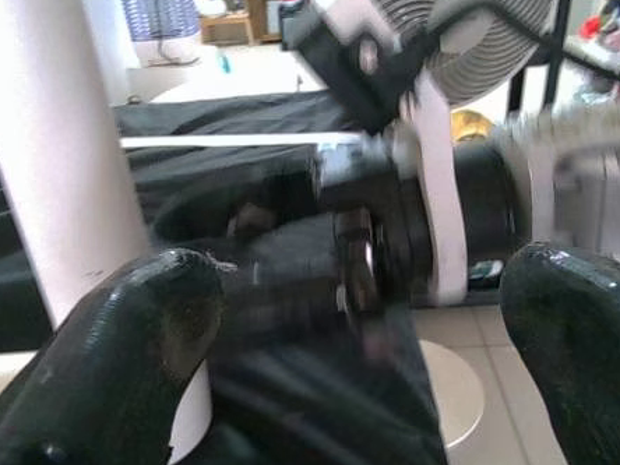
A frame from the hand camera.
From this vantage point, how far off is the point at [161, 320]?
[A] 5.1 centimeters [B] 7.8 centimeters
[B] 7.8 centimeters
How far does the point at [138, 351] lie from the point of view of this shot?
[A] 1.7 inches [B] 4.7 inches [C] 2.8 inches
[C] 2.8 inches
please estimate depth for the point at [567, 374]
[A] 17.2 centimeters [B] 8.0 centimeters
[B] 8.0 centimeters
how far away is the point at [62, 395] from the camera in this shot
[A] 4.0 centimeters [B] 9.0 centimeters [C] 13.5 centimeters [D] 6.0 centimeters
[D] 6.0 centimeters
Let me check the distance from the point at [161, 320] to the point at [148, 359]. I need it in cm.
0.7 centimeters.
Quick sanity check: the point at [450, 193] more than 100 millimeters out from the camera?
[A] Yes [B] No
[A] Yes
